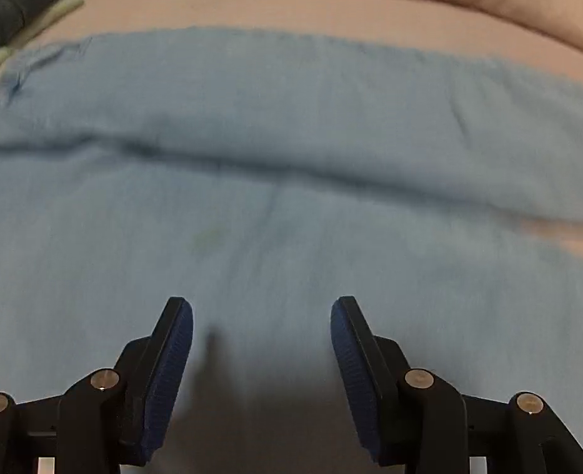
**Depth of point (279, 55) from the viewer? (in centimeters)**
Roughly 25.1 centimeters

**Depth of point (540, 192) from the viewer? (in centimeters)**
Roughly 18.2 centimeters

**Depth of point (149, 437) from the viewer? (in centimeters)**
Roughly 6.8 centimeters

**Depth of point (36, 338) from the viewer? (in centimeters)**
Roughly 14.3 centimeters

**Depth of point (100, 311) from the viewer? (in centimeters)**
Roughly 15.1 centimeters

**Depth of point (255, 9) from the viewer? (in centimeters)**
Roughly 32.9 centimeters

